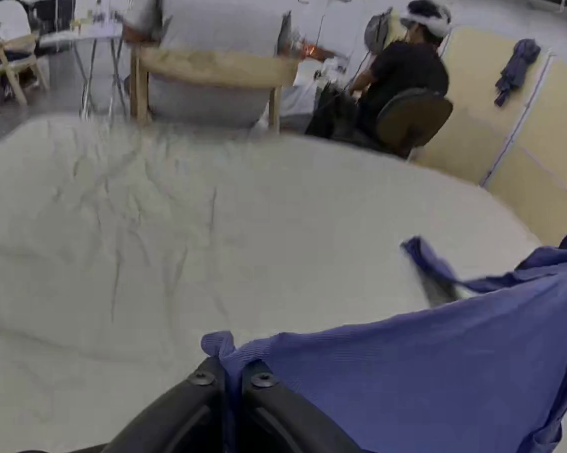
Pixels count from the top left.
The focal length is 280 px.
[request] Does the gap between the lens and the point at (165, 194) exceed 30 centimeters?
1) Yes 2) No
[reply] 1
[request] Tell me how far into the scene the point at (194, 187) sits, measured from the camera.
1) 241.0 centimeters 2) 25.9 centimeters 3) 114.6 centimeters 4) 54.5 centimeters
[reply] 4
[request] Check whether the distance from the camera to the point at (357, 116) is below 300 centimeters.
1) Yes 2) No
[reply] 1
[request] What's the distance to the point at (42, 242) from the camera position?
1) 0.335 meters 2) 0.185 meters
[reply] 1
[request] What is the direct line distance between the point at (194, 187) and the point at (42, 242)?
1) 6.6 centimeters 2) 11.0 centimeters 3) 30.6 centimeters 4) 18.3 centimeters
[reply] 3
